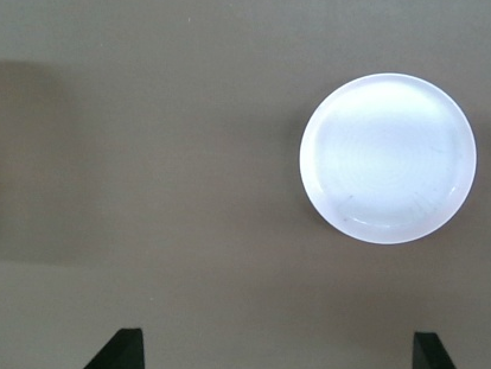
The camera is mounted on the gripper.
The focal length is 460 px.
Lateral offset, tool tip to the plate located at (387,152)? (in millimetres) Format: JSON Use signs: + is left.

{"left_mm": -95}

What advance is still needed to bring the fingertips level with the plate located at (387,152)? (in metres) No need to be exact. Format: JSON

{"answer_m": 0.34}

